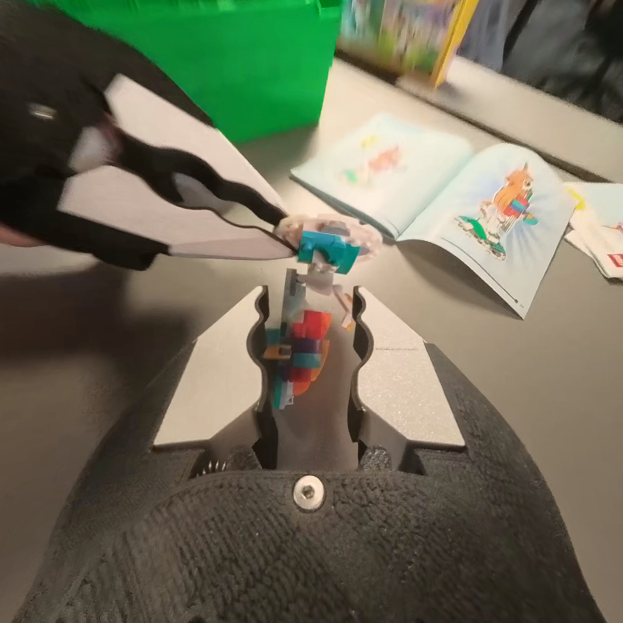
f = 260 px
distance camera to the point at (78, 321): 7.0 in.
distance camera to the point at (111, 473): 2.2 in.
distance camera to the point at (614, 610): 5.1 in.
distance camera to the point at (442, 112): 13.6 in.
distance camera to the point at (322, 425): 6.2 in.
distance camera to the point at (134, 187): 4.4 in.
